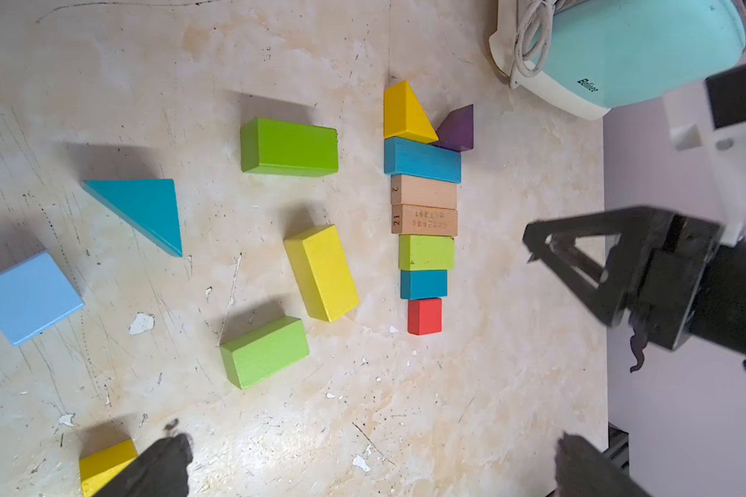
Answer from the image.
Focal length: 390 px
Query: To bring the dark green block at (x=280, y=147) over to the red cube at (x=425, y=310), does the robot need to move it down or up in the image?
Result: down
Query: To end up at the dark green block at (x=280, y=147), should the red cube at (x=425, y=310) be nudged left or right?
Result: left
